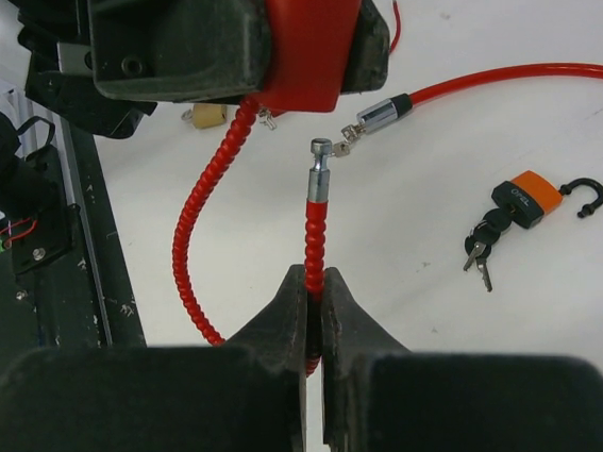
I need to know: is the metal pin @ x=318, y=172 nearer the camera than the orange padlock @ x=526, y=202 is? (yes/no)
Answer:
Yes
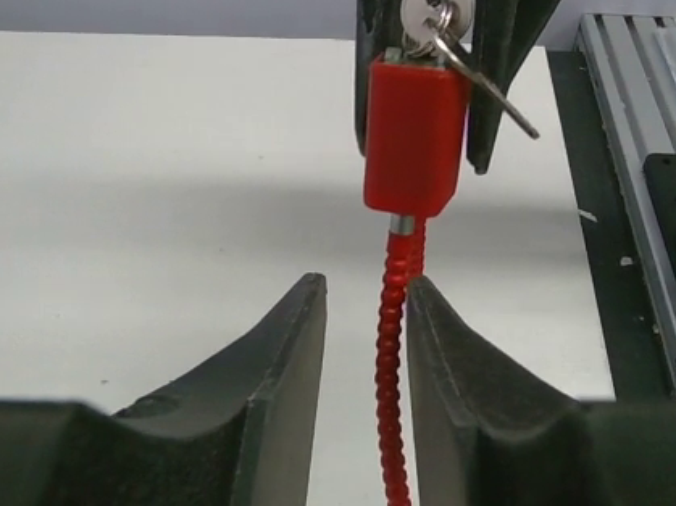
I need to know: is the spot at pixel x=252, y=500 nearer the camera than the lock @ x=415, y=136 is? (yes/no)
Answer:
Yes
